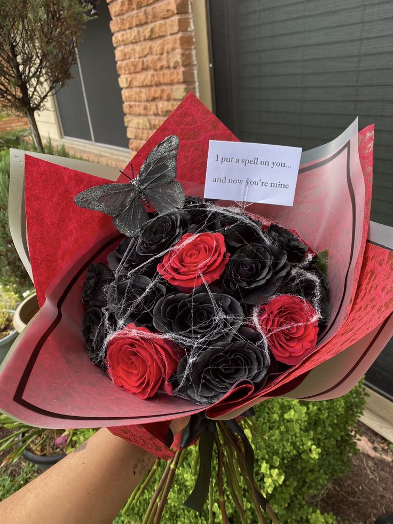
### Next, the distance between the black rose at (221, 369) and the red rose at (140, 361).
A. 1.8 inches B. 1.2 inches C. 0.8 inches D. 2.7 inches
D.

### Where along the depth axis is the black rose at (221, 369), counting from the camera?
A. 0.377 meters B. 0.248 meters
A.

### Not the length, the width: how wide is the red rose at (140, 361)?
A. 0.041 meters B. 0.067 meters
B.

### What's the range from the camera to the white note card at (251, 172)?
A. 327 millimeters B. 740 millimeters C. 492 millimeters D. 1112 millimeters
C.

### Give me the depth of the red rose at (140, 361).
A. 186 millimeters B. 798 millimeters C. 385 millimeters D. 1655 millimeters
C.

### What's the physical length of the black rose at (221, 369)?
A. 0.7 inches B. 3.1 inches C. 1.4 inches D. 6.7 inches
B.

